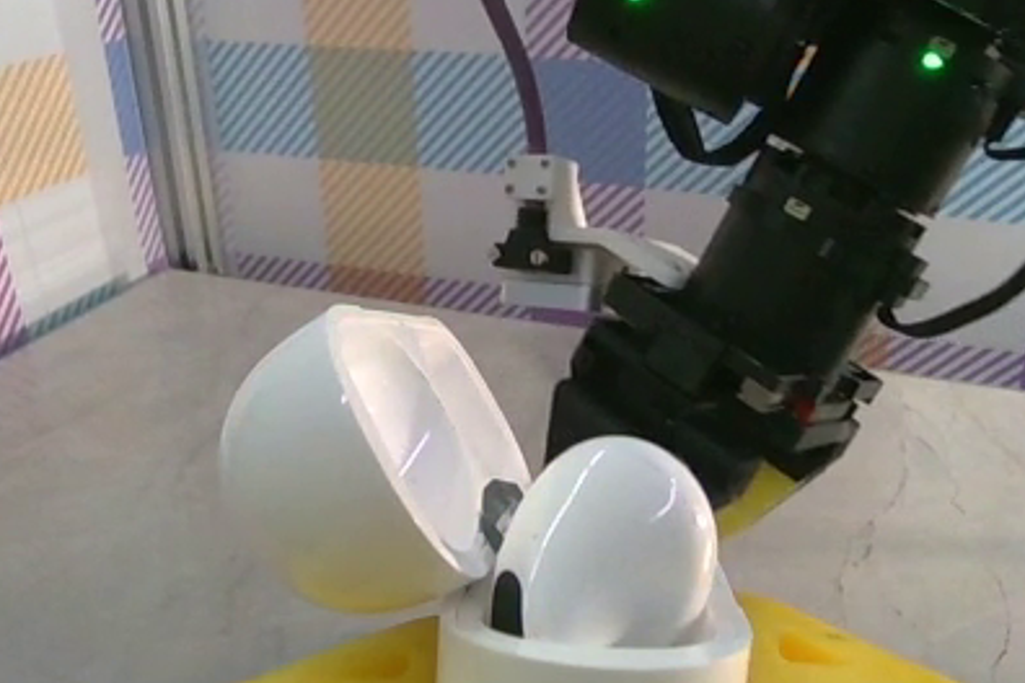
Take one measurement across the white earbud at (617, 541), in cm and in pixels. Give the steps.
Physical size ≈ 1.5 cm
Edge pixels: (505, 535), (716, 548)
Size in the image = √((716 − 505)² + (548 − 535)²) = 211 px
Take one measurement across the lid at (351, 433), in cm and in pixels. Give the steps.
Physical size ≈ 2.0 cm
Edge pixels: (289, 339), (456, 589)
Size in the image = √((456 − 289)² + (589 − 339)²) = 301 px
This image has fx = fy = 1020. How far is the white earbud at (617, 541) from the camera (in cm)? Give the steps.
Depth = focal length × physical size ÷ size in the image = 1020 × 1.5 ÷ 211 = 7.3 cm
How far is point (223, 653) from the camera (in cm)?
40.2
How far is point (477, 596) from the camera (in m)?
0.069
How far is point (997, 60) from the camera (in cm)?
27.8
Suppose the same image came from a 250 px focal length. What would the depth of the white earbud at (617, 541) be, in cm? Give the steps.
Depth = focal length × physical size ÷ size in the image = 250 × 1.5 ÷ 211 = 1.8 cm
